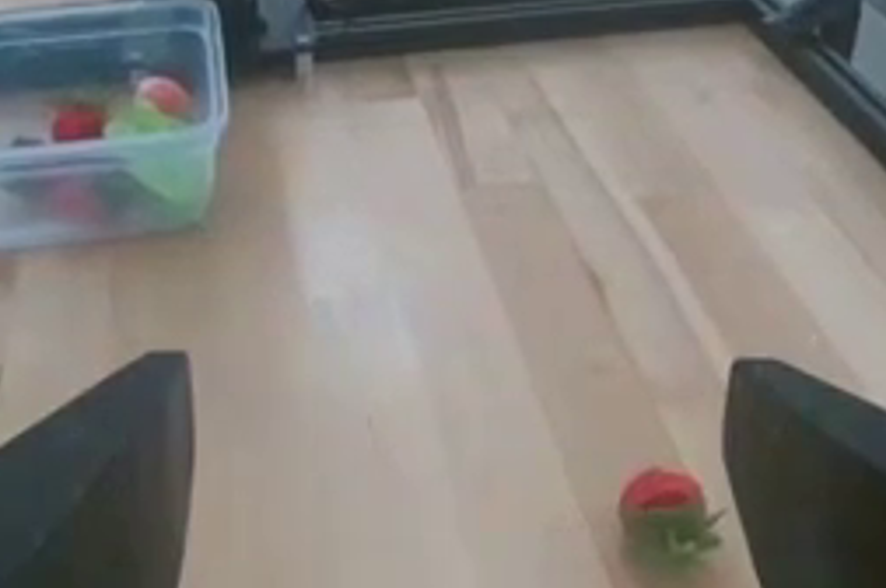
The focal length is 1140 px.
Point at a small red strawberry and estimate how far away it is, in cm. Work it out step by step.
Location: (667, 516)
Edges: (670, 470), (670, 561)
Size in the image = 561 − 470 = 91 px
Physical size ≈ 3.3 cm
Distance from the camera = focal length × physical size ÷ size in the image = 1140 × 3.3 ÷ 91 = 41.3 cm
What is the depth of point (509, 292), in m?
0.567
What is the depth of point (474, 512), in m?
0.455
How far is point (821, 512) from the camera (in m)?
0.089
